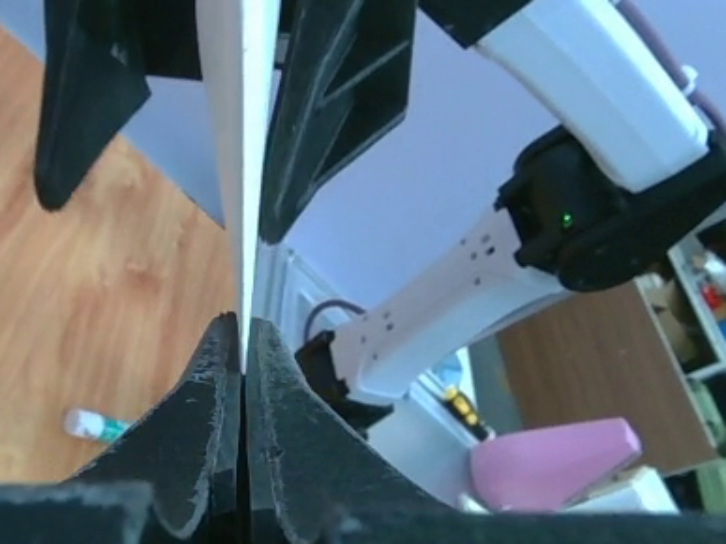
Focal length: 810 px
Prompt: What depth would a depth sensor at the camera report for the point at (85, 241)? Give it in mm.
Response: 695 mm

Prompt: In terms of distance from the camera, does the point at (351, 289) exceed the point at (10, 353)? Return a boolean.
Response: true

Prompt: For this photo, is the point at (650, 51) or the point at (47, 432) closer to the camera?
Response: the point at (650, 51)

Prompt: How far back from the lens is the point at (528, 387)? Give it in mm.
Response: 4196 mm

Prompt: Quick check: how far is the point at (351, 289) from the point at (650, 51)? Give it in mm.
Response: 647 mm

